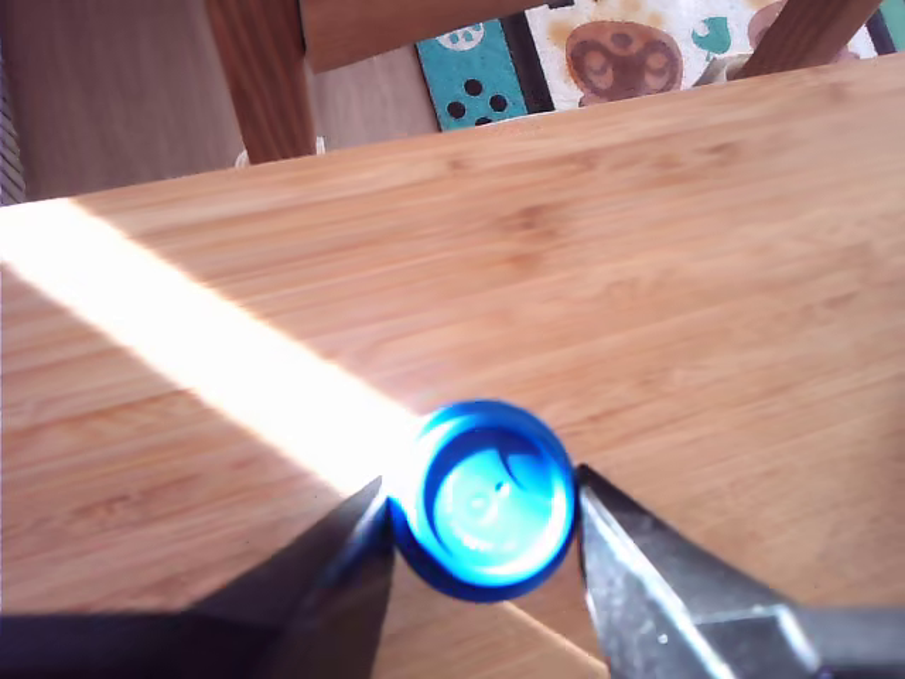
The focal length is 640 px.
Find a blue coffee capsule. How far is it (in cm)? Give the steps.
Location: (482, 498)
Edge pixels: (390, 500), (574, 500)
Apparent span = 574 - 390 = 184 px
Real span ≈ 3.3 cm
Distance = focal length · real span / apparent span = 640 · 3.3 / 184 = 11.5 cm
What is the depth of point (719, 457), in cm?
17.8
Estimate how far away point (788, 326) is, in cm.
19.1
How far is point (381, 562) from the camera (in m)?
0.117
